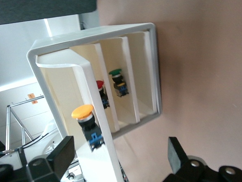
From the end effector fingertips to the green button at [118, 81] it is 0.304 meters.
